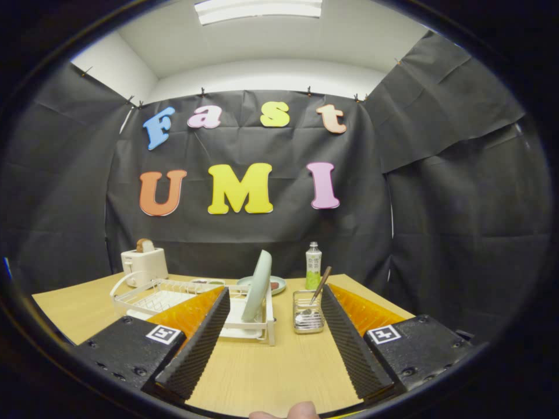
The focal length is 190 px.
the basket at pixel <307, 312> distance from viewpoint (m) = 0.344
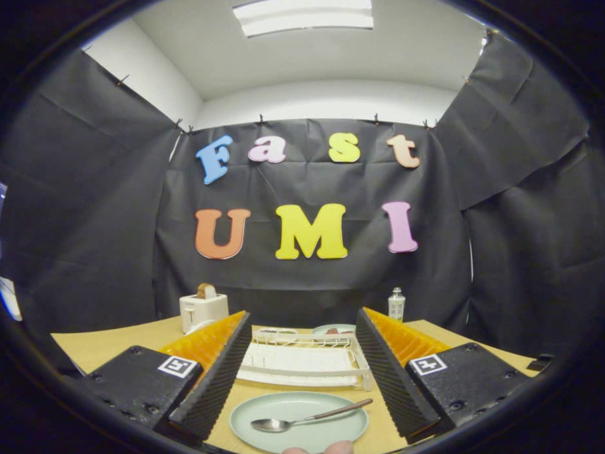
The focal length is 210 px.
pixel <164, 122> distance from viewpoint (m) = 0.943
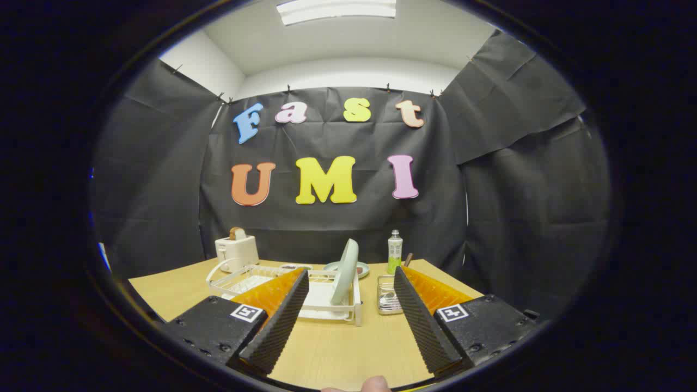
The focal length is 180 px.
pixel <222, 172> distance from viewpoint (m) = 0.889
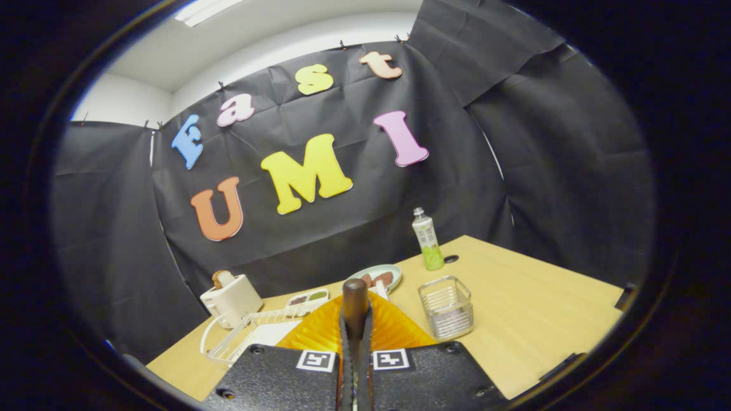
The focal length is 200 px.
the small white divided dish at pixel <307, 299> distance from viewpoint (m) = 0.585
